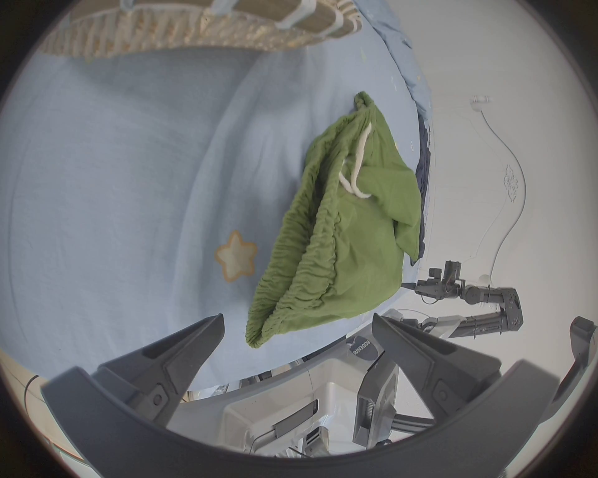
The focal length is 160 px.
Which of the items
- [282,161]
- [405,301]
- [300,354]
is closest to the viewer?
[282,161]

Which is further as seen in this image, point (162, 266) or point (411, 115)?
point (411, 115)

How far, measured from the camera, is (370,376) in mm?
216

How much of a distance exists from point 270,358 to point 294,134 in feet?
0.757

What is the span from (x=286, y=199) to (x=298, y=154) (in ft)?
0.147

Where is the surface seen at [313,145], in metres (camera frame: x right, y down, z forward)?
(0.015, -0.093, 0.146)

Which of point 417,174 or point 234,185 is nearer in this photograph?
point 234,185

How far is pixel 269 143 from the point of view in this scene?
119mm

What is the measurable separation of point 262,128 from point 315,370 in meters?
0.322

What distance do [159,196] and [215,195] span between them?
0.036 meters

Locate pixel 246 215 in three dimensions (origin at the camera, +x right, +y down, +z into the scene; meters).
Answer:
(-0.039, -0.018, 0.117)

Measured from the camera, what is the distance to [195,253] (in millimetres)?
94

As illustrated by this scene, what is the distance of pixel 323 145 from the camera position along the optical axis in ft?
0.440

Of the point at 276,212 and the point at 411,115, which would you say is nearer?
the point at 276,212

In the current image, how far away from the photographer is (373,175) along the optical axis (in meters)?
0.168

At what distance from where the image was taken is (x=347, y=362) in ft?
0.786

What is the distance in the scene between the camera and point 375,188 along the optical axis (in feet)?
0.574

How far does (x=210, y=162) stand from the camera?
0.301 feet

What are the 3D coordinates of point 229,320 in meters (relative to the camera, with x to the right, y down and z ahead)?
(-0.056, 0.067, 0.117)

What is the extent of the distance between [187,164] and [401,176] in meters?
0.233

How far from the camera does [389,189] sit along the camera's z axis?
0.183m

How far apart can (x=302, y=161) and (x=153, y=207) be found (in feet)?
0.418

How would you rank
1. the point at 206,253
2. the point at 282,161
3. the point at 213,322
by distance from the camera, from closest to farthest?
the point at 213,322
the point at 206,253
the point at 282,161
